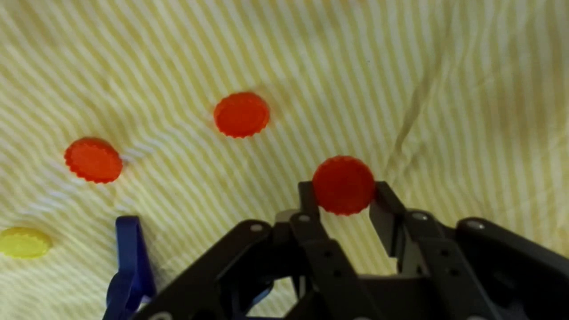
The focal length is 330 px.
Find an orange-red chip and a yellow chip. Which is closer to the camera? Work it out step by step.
Orange-red chip: pixel (345, 180), depth ≈ 15.1 cm
Yellow chip: pixel (25, 242), depth ≈ 23.3 cm
Depths: 15.1 < 23.3
Answer: orange-red chip
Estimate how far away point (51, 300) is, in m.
0.27
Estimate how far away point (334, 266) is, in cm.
9.2
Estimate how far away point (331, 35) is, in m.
0.17
